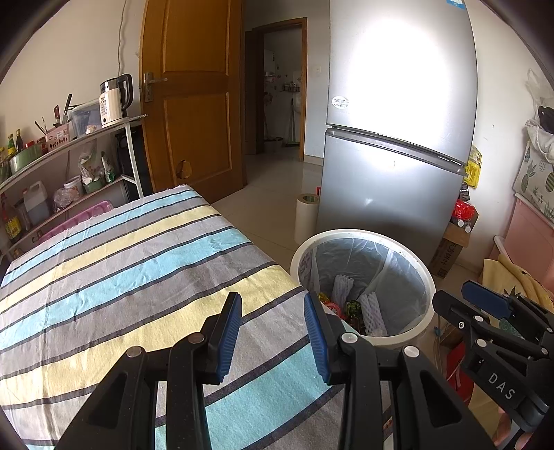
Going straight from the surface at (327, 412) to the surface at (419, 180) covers 637 mm.
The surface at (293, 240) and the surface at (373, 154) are 676 mm apart.
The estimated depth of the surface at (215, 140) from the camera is 1312 mm.
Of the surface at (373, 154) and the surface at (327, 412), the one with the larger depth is the surface at (373, 154).
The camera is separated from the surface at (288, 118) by 3256 mm.
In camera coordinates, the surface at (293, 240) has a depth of 1155 mm.
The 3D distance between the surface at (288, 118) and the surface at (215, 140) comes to 2511 mm.
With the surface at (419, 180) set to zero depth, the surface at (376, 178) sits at 86 mm.
